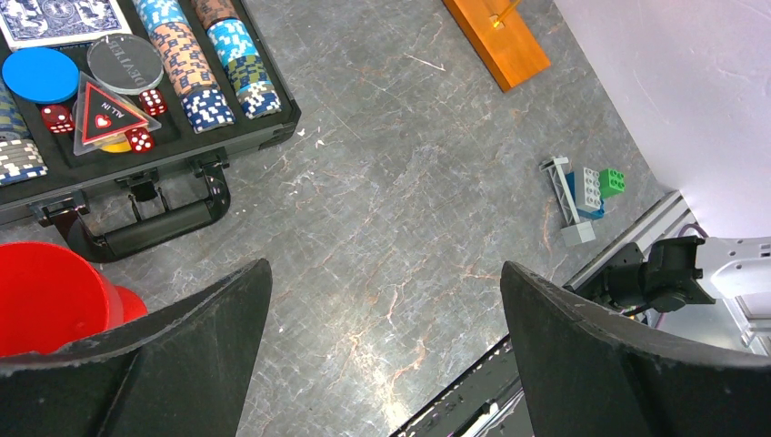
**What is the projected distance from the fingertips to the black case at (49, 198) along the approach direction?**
13.3 centimetres

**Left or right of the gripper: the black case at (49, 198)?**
left

